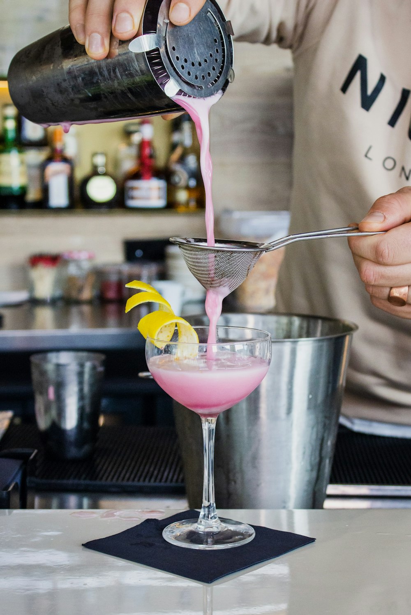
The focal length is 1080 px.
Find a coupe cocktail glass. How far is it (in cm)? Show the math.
Pixel: (208, 398)
Edges: (206, 548), (218, 327)
Apparent size = sqrt((218 - 206)**2 + (548 - 327)**2) = 221 px
Actual size ~ 17.3 cm
Distance from the camera = focal length * actual size / apparent size = 1080 * 17.3 / 221 = 84.5 cm
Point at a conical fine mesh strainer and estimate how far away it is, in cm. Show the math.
Pixel: (240, 256)
Edges: (188, 267), (380, 232)
Apparent size = sqrt((380 - 188)**2 + (267 - 232)**2) = 195 px
Actual size ~ 17.6 cm
Distance from the camera = focal length * actual size / apparent size = 1080 * 17.6 / 195 = 97.5 cm
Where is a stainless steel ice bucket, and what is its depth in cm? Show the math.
Pixel: (275, 419)
Edges: (231, 507), (327, 319)
Apparent size = sqrt((327 - 231)**2 + (507 - 319)**2) = 211 px
Actual size ~ 18.1 cm
Distance from the camera = focal length * actual size / apparent size = 1080 * 18.1 / 211 = 92.6 cm
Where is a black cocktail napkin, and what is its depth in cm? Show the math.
Pixel: (192, 558)
Edges: (83, 545), (312, 542)
Apparent size = sqrt((312 - 83)**2 + (545 - 542)**2) = 229 px
Actual size ~ 16.5 cm
Distance from the camera = focal length * actual size / apparent size = 1080 * 16.5 / 229 = 77.8 cm
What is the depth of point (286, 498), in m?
0.929
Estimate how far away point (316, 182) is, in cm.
128.3
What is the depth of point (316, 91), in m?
1.258
